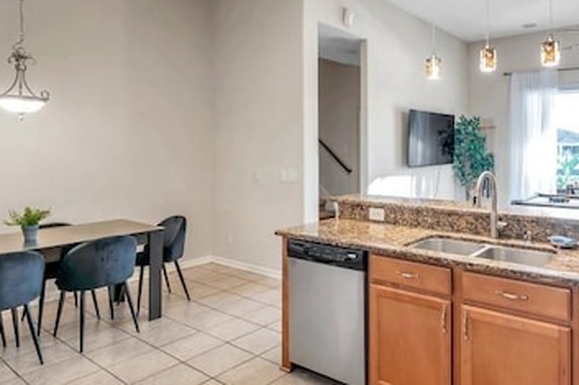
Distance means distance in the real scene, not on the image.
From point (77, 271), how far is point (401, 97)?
13.2 ft

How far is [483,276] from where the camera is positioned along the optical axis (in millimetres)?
1913

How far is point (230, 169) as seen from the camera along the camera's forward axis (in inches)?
212

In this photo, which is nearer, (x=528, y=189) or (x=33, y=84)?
(x=33, y=84)

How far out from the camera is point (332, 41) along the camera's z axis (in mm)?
5462

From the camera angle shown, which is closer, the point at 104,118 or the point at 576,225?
the point at 576,225

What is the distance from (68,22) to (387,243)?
380 centimetres

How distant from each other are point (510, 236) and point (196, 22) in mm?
4432

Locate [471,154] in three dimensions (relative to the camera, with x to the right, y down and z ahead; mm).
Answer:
(2901, -590, 6499)

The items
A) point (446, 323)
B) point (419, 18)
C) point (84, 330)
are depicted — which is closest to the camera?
point (446, 323)

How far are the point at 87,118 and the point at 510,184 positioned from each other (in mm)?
5749

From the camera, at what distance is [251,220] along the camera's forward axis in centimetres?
518

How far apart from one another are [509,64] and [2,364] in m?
6.95

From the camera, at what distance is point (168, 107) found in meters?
5.19

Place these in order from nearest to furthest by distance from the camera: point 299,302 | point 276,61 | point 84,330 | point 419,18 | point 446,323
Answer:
point 446,323 → point 299,302 → point 84,330 → point 276,61 → point 419,18

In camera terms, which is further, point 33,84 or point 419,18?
point 419,18

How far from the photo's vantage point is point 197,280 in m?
4.98

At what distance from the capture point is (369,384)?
2481 millimetres

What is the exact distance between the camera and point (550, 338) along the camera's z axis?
1.71 metres

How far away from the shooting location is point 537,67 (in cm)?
615

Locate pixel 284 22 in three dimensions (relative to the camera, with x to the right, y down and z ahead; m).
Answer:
(-0.03, -1.79, 4.54)

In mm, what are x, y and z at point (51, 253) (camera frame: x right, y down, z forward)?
(-1586, 391, 3548)

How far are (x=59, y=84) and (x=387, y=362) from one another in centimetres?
385
